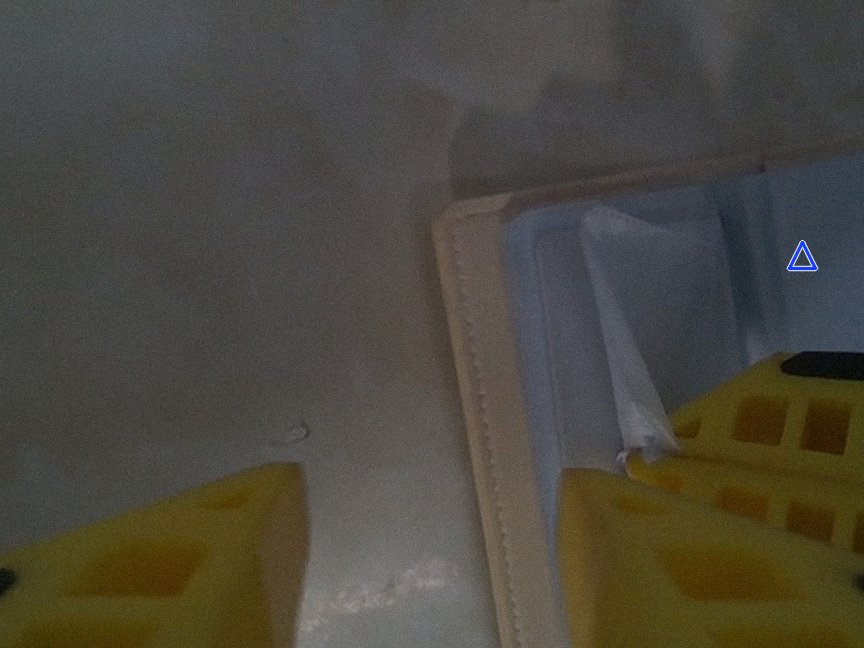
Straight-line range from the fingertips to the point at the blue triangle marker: fourteen centimetres.
